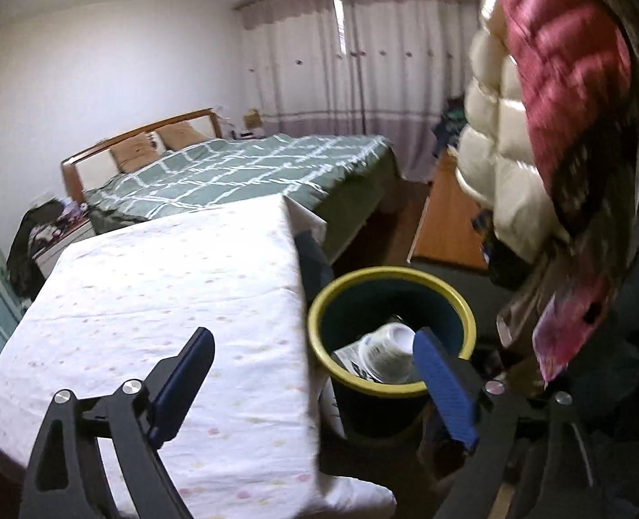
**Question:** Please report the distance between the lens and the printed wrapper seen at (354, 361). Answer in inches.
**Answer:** 14.4

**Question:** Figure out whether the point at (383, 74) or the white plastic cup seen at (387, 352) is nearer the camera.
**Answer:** white plastic cup seen at (387, 352)

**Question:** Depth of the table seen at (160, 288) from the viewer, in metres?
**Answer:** 0.378

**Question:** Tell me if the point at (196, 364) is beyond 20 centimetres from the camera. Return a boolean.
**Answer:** False

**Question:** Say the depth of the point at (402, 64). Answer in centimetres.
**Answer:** 227.1

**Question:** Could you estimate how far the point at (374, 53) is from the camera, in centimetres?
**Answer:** 232.2

